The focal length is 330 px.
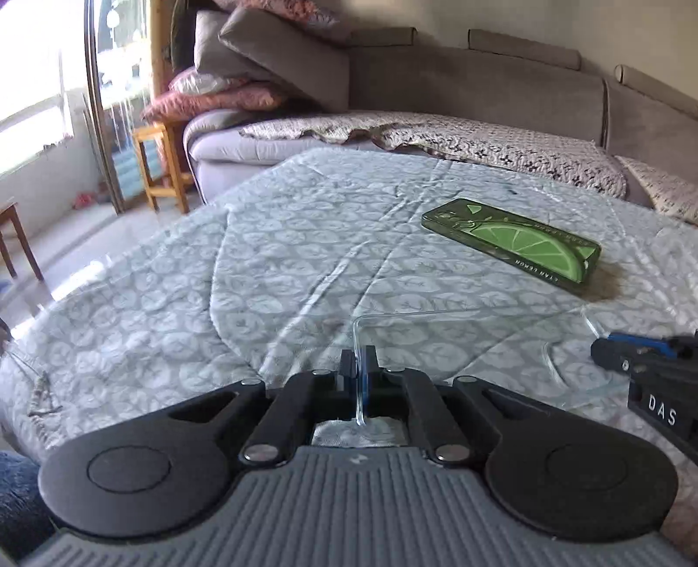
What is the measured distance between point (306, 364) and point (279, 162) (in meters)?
0.705

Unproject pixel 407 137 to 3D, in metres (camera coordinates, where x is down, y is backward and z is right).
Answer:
(-0.308, -0.642, 0.101)

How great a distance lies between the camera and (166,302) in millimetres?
150

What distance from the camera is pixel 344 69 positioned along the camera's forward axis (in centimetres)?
106.7

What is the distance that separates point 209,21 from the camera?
65.2cm

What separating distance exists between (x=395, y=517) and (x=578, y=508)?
0.034 m

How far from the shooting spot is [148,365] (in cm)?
11.7

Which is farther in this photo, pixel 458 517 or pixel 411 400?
pixel 411 400

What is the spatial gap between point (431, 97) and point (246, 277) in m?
1.133

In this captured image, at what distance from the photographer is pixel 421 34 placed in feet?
3.169

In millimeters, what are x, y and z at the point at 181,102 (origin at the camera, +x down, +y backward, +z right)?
(-572, -810, -568)

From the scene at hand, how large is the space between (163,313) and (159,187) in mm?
1148

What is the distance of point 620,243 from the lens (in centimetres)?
19.8

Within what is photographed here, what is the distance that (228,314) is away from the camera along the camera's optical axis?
144 millimetres

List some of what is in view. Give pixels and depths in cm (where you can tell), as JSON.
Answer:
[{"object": "wooden stool", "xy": [159, 166]}, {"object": "grey sofa", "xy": [436, 79], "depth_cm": 99.1}, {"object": "clear phone case", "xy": [463, 345]}, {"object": "patterned tablecloth", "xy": [218, 271], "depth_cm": 17.1}]

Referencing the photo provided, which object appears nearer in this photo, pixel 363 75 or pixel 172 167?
pixel 172 167

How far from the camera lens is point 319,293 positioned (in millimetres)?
156

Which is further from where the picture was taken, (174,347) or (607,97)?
(607,97)
